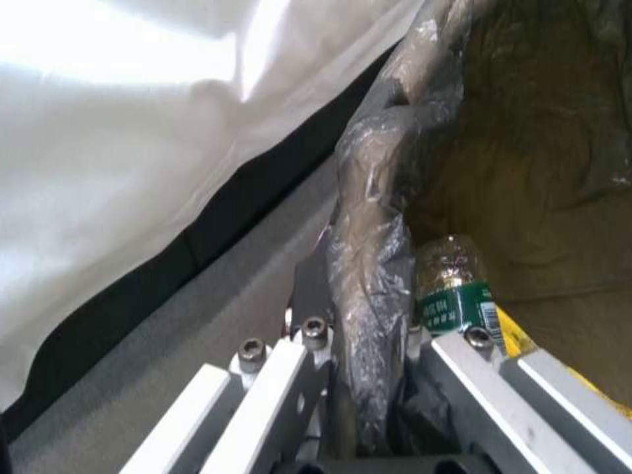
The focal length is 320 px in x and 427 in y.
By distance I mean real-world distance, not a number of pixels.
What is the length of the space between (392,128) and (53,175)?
169 millimetres

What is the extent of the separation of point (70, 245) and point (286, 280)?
25.5 cm

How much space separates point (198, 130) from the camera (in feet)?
0.73

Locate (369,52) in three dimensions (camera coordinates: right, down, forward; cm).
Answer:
(5.9, -15.6, 36.1)

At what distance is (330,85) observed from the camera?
34.2cm

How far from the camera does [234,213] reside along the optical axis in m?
0.39

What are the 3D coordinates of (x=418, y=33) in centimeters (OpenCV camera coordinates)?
(4.6, -7.0, 14.6)

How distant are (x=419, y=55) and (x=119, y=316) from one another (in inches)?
13.46

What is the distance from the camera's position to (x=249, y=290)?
0.40m

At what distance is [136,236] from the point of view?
0.23 m

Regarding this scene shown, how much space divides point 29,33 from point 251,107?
0.14m

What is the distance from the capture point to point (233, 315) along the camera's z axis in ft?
1.27

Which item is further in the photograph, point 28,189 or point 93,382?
point 93,382

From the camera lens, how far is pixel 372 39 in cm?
35.0

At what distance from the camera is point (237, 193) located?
0.38m

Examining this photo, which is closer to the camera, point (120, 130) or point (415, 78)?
point (415, 78)

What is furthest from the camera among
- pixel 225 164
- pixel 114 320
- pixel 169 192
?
pixel 114 320
